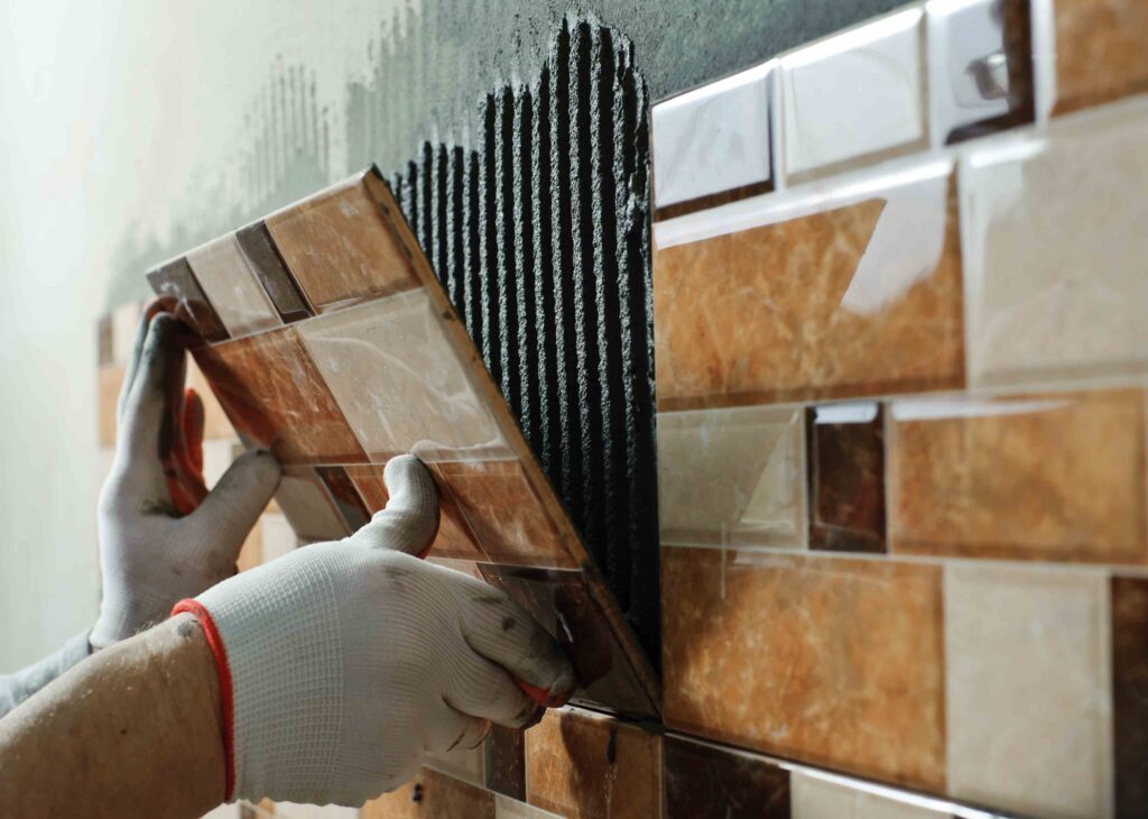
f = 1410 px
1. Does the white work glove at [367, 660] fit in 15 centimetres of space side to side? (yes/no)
Yes.
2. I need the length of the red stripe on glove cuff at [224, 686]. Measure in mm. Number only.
87
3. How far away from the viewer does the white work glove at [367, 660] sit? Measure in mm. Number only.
613
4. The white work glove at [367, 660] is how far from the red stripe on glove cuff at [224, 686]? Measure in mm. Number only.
61
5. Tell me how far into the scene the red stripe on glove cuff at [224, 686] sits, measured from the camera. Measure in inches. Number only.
23.6
